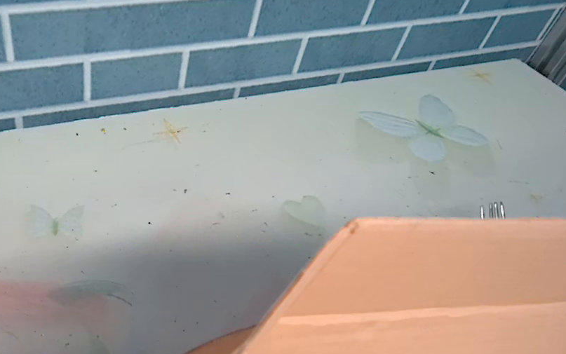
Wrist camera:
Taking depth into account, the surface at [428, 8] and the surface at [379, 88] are 3.4 inches apart.
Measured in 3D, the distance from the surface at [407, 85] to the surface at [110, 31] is 13.4 inches.
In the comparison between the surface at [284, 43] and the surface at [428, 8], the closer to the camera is the surface at [284, 43].
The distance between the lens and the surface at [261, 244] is 14.4 inches.
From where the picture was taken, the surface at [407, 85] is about 23.9 inches away.
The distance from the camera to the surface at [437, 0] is 23.7 inches.
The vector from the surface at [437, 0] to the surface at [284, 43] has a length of 7.0 inches.
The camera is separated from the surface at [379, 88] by 23.2 inches.
